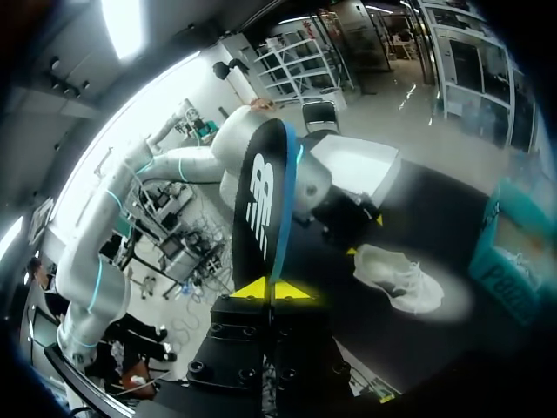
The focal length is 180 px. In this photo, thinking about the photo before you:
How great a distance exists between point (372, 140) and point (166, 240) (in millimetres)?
2729

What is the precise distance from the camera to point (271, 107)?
4.659 meters

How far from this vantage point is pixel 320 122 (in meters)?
1.382

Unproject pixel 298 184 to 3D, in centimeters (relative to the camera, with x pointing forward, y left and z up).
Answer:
(26.9, -3.9, 4.0)

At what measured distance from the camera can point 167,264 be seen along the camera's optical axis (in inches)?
68.85

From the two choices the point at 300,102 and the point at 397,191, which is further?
the point at 300,102

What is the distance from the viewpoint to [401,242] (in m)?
0.454

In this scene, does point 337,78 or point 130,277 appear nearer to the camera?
point 130,277

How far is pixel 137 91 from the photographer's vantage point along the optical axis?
262.7cm

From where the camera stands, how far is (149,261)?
103.77 inches

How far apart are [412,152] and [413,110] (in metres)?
1.185

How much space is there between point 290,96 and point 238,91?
4.558 feet

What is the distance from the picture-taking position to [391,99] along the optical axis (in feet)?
7.646

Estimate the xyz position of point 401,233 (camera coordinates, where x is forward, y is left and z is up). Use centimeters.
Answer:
(46.9, -40.1, -7.1)

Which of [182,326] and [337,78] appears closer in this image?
[182,326]

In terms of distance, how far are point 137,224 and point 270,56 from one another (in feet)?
15.634

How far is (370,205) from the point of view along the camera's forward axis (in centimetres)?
35.2

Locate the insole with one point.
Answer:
[265, 210]
